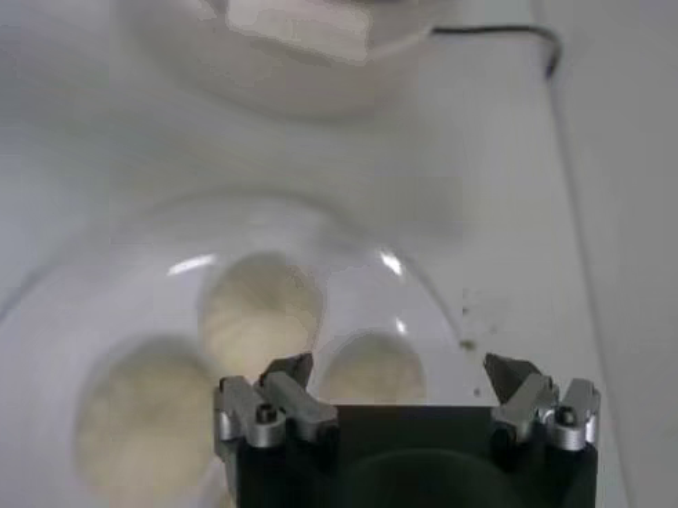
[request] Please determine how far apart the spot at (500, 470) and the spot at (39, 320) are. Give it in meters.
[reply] It comes to 0.280 m.
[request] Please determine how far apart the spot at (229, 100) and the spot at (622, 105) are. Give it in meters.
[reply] It comes to 0.388 m.
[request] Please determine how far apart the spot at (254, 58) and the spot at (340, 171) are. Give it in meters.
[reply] It comes to 0.113 m.
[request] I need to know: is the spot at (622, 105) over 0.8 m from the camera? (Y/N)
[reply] N
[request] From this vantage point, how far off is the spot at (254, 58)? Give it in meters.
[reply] It's roughly 0.364 m from the lens.
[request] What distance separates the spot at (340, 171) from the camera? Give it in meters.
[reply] The depth is 0.357 m.
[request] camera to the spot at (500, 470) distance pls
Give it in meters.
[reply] Looks like 0.129 m.
